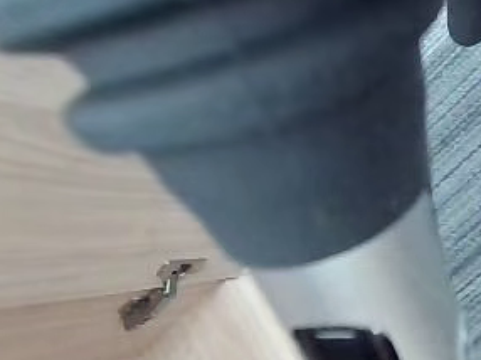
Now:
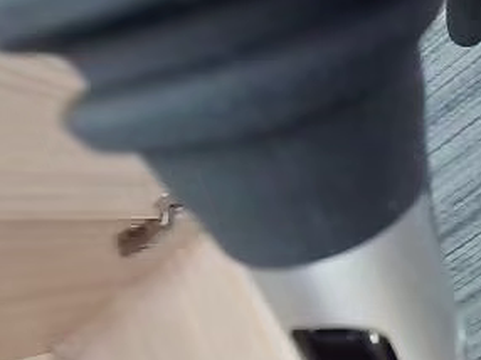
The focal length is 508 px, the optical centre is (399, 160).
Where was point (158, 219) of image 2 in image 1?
[161, 288]
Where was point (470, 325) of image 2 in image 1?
out of view
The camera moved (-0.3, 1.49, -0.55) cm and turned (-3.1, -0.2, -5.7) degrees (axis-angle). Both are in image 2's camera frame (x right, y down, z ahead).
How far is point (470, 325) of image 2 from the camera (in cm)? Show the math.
Match in image 1: out of view, so can't triangulate
Depth ≈ 58.6 cm
